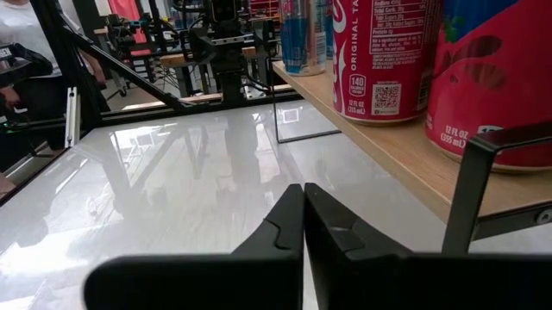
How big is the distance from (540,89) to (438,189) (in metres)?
0.057

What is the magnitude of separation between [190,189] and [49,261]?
18.2 centimetres

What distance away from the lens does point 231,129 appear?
62.0 cm

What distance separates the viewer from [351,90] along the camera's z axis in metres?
0.195

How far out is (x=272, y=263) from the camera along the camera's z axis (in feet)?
0.115

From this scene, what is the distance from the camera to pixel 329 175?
42.4cm

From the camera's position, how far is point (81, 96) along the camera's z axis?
26.81 inches

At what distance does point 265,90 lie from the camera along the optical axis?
0.762 metres

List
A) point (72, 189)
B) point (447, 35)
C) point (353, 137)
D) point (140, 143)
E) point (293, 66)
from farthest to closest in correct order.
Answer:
point (140, 143) → point (72, 189) → point (293, 66) → point (353, 137) → point (447, 35)

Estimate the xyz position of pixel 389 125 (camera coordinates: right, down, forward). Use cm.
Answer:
(8.1, -2.2, 20.0)

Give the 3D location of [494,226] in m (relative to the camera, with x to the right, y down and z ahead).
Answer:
(0.096, 0.031, 0.121)

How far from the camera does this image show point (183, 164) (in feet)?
1.641

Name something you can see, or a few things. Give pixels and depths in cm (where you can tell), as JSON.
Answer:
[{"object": "person", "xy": [21, 39]}, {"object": "red cans", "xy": [385, 52], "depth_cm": 17.4}]

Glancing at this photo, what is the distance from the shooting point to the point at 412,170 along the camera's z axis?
0.152 metres

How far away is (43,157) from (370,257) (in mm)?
751

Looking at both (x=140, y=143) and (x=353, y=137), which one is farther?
(x=140, y=143)

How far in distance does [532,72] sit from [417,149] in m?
0.066

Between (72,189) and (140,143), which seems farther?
(140,143)
